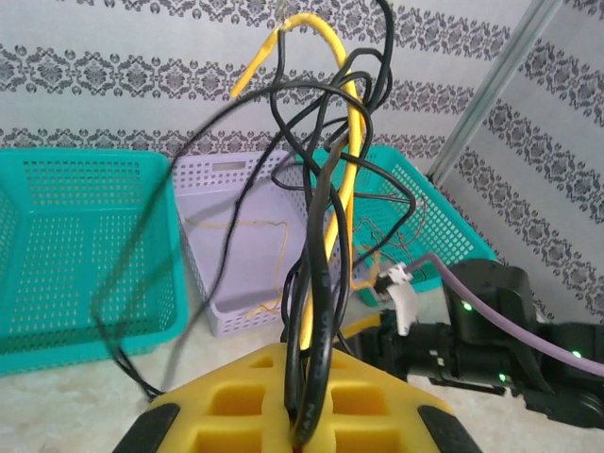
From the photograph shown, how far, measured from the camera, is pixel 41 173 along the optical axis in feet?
1.90

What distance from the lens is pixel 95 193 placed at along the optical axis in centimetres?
62.7

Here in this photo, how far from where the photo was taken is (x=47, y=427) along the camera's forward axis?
416 mm

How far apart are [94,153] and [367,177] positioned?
1.816 feet

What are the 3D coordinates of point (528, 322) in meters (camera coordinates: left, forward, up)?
(-0.196, 0.310, -0.078)

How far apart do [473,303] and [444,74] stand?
26.09 inches

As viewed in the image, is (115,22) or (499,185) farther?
(499,185)

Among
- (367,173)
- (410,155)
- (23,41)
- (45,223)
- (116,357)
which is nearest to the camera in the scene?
(116,357)

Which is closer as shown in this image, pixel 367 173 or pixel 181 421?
pixel 181 421

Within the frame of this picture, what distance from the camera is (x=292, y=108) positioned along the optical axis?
2.416ft

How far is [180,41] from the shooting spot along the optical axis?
1.897ft

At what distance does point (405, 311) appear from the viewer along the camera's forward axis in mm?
394

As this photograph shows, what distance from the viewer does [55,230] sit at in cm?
59.1

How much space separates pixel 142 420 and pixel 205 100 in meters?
0.67

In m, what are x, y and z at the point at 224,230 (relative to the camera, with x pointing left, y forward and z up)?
(0.131, 0.680, -0.002)

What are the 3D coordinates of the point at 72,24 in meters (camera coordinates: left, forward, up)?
(0.312, 0.513, 0.287)

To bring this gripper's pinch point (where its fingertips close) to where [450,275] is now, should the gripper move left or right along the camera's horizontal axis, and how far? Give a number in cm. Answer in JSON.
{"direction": "right", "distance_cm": 13.7}

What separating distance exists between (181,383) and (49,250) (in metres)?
0.30

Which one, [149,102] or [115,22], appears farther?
[149,102]

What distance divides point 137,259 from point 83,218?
0.13 meters

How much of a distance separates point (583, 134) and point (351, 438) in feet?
2.84

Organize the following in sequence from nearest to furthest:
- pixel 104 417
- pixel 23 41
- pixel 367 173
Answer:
1. pixel 104 417
2. pixel 23 41
3. pixel 367 173

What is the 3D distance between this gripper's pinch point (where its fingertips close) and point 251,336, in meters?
0.48

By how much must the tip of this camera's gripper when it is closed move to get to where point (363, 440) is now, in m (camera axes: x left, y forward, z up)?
(-0.010, -0.034, 0.000)

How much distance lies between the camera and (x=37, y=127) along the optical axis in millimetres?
598

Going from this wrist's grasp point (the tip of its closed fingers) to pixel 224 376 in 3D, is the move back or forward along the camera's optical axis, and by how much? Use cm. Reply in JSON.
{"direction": "back", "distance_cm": 2.0}

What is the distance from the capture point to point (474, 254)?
2.233ft
